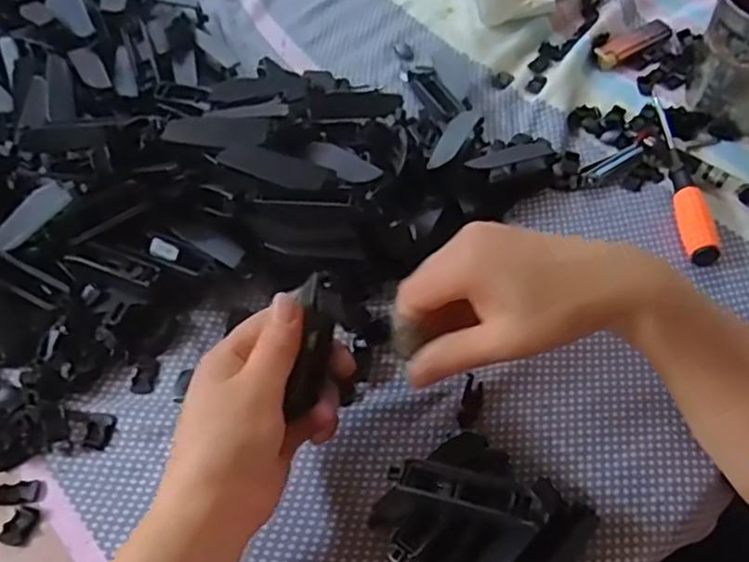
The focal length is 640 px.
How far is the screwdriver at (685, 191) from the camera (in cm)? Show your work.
Edge pixels: (657, 99), (707, 267)
True size parallel to the image plane: about 12.5 cm
Size in the image = sqrt((707 - 657)^2 + (267 - 99)^2) = 175 px
Depth = focal length * true size / size in the image = 640 * 12.5 / 175 = 45.7 cm
